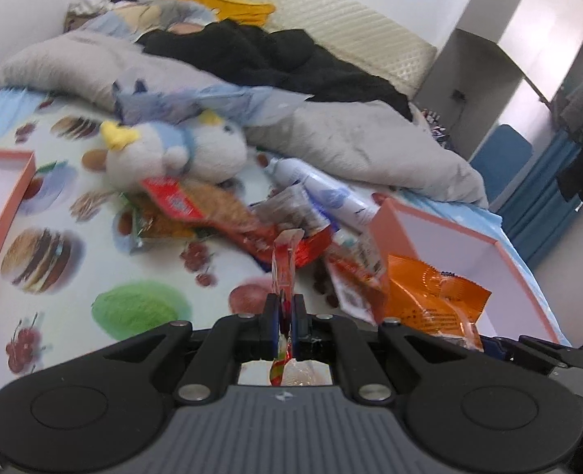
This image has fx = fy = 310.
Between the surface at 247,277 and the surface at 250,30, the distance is 0.715 m.
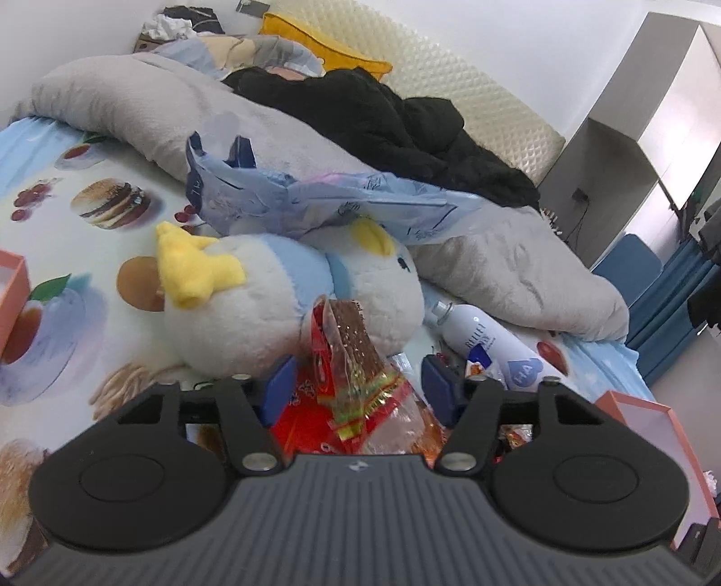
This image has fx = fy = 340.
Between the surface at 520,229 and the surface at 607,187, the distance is 1.675 m.
